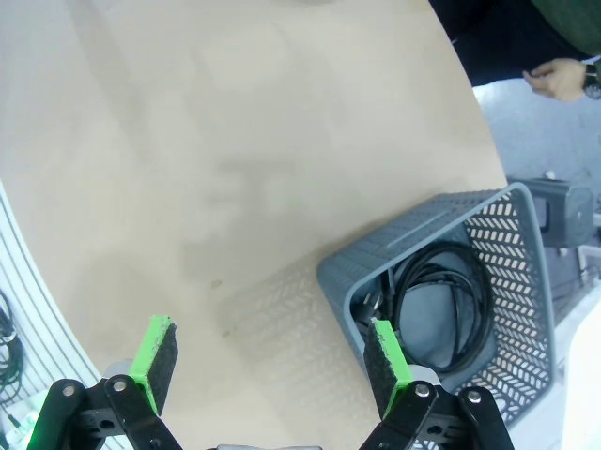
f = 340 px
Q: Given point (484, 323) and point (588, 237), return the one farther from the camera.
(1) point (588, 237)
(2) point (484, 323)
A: (1)
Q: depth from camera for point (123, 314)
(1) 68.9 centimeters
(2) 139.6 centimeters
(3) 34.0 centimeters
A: (3)
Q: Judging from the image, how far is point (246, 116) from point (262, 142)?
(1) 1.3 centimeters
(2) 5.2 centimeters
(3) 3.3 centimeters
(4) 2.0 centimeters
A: (3)
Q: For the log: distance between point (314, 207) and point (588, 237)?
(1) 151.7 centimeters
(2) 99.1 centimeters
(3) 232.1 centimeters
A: (1)
